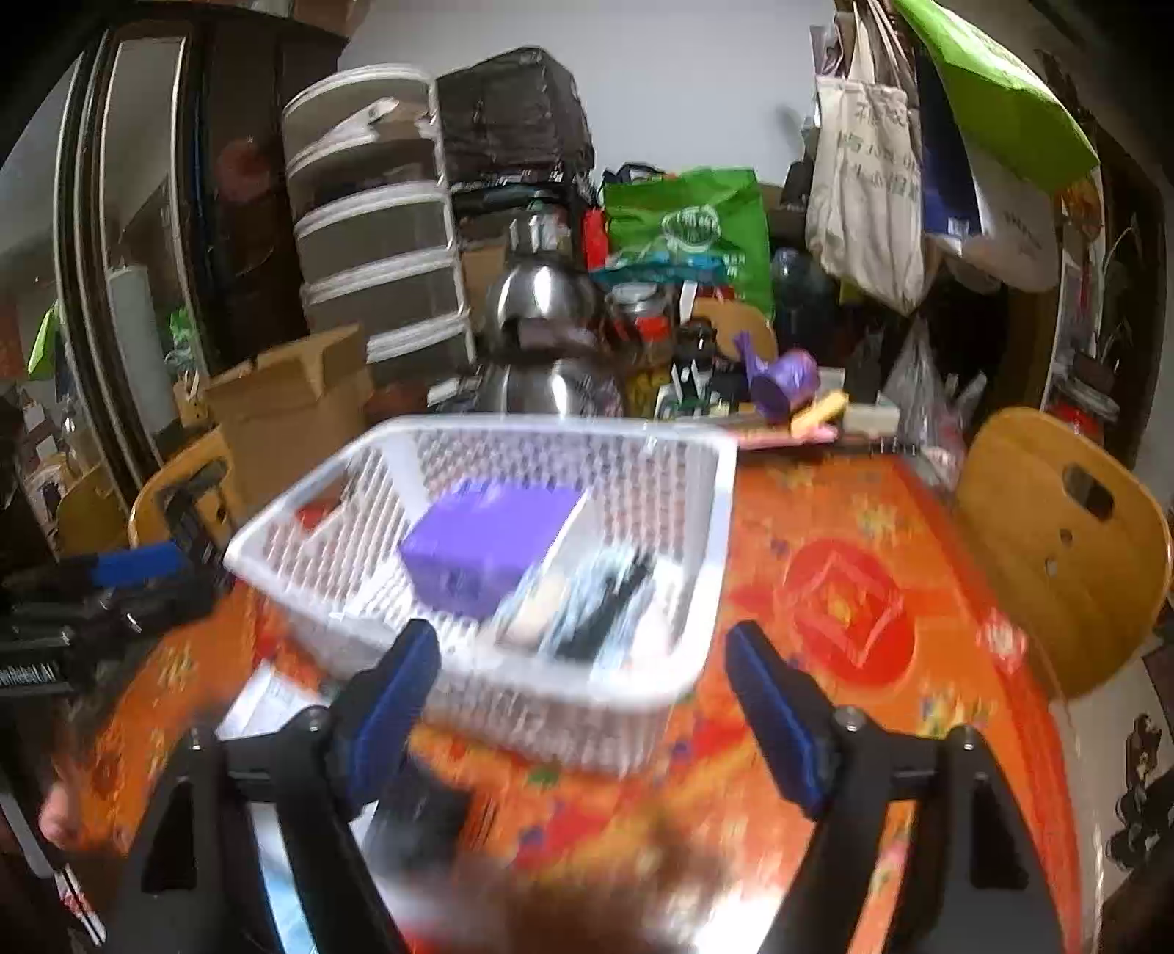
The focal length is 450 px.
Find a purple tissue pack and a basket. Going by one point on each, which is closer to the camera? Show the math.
Purple tissue pack: pixel (467, 555), depth ≈ 28.5 cm
Basket: pixel (658, 481), depth ≈ 32.3 cm
Comparison: 28.5 < 32.3
Closer to the camera: purple tissue pack
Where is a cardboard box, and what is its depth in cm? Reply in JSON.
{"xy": [287, 409], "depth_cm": 43.4}
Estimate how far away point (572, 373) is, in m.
0.409
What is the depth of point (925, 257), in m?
0.460
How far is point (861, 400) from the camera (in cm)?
52.9
